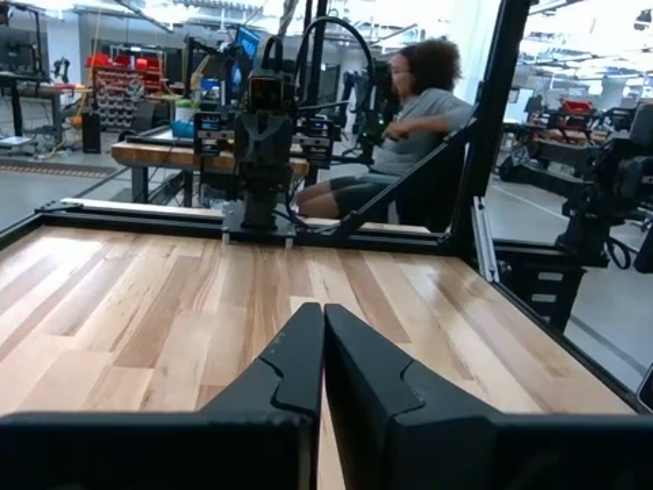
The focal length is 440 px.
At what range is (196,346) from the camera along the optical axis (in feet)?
1.451

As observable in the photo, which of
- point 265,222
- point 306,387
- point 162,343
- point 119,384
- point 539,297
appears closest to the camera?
point 306,387

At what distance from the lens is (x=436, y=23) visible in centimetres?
450.3

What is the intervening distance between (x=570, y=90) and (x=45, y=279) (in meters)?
5.288

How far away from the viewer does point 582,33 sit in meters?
4.528

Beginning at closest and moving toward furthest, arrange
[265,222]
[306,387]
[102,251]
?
[306,387], [102,251], [265,222]

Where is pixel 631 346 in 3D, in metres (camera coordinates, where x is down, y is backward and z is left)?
(0.583, -2.662, -1.745)

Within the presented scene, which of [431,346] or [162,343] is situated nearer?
[162,343]

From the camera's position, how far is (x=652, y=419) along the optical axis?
0.038 m

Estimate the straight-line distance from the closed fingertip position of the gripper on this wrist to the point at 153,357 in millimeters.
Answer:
359

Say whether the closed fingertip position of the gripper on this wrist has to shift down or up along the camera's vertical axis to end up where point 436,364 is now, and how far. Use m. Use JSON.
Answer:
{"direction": "down", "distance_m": 0.105}

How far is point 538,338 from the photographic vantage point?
56.0 cm

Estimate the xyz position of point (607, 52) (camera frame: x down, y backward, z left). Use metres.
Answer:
(-1.864, -4.494, -2.705)

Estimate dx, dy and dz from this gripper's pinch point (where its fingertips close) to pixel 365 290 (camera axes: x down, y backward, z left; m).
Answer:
(0.045, -0.521, -0.053)

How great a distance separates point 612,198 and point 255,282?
2.164ft

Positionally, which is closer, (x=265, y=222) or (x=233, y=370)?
(x=233, y=370)

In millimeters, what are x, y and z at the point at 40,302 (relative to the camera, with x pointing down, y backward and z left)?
(67, -478, 330)

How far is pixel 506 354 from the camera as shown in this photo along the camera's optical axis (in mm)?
509

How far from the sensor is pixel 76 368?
0.381 m

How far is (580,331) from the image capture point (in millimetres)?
2777

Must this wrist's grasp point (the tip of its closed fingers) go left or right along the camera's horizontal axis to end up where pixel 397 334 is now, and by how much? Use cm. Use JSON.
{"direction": "right", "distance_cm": 8.2}

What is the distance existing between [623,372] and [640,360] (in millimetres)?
216

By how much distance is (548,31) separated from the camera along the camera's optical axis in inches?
182.17

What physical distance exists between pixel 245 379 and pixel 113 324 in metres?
0.453

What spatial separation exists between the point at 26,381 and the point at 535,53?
17.643ft

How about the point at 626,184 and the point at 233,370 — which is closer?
the point at 233,370

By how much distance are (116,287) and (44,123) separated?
6107 millimetres
